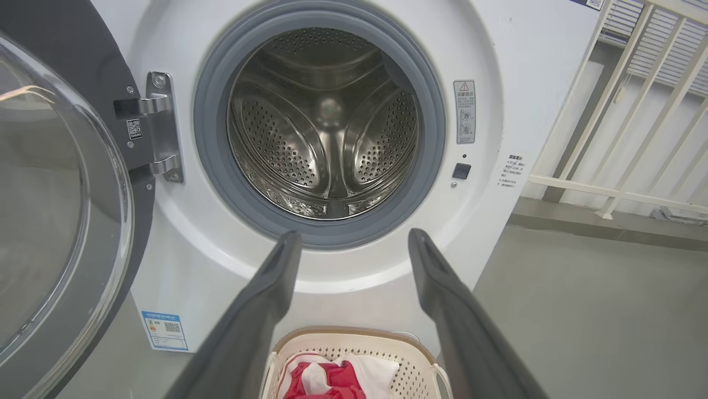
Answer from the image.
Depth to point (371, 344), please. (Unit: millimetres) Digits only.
522

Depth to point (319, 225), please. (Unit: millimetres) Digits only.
461

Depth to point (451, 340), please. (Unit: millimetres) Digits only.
67

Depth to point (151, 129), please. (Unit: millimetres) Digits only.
311

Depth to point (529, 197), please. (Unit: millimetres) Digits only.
1612

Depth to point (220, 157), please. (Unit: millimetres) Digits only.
367

